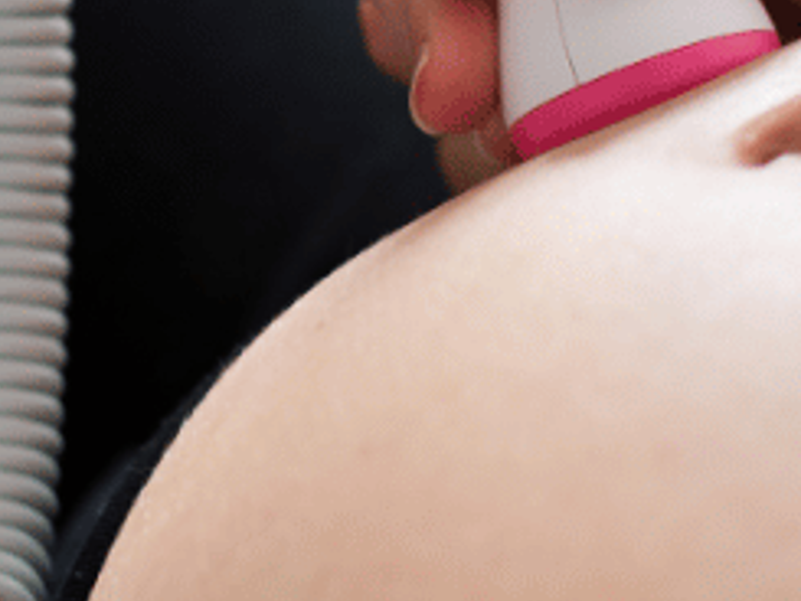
Question: Quick one: depth of the pink trim at (x=635, y=89) in inches? Round it. Format: JSON
Answer: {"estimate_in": 12}

Question: Measure how far the spiral cord at (x=8, y=204) and the pink trim at (x=635, y=89) are from each other. (Unit: inches) Round it. Format: JSON
Answer: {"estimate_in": 5}

Question: depth of the spiral cord at (x=8, y=204)
(Unit: inches) Round it. Format: JSON
Answer: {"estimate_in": 16}

